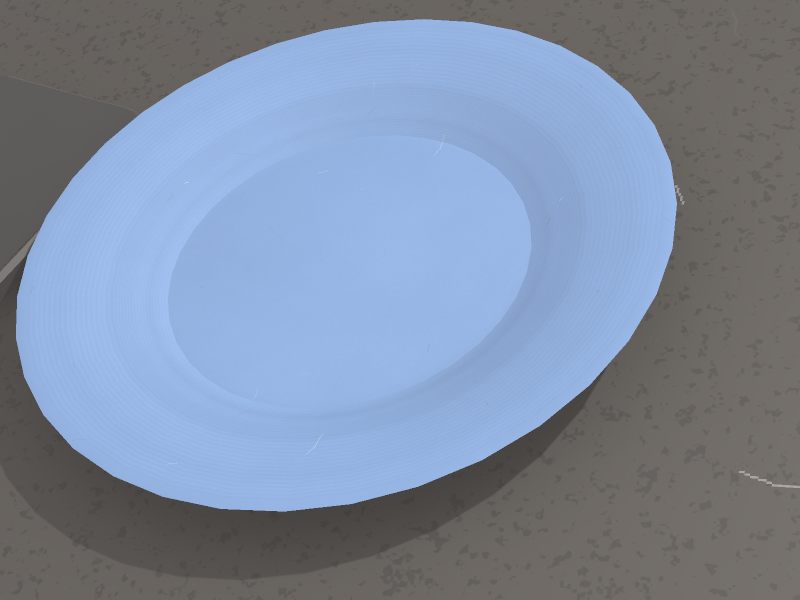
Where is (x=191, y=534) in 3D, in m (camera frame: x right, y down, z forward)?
(-0.049, 0.056, 0.360)

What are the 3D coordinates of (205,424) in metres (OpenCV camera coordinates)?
(-0.047, 0.030, 0.368)

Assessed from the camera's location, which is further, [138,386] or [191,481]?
[138,386]

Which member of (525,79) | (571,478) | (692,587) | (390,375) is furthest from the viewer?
(525,79)

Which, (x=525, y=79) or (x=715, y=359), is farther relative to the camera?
(x=525, y=79)

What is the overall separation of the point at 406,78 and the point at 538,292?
0.094 m

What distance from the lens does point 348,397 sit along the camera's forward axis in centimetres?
37.3

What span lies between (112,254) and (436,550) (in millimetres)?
134

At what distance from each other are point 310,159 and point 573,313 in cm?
10.8

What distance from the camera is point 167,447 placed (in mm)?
362

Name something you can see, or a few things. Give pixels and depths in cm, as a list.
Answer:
- plate (346, 265): 40.4 cm

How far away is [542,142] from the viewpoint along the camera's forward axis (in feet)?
1.351

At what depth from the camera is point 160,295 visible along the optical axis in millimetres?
411

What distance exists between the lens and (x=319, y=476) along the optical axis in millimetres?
345

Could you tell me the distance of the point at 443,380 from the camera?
0.367 m

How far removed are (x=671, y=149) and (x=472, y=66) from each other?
2.49 inches

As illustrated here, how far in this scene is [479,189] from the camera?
0.413m

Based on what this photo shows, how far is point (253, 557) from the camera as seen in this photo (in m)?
0.351
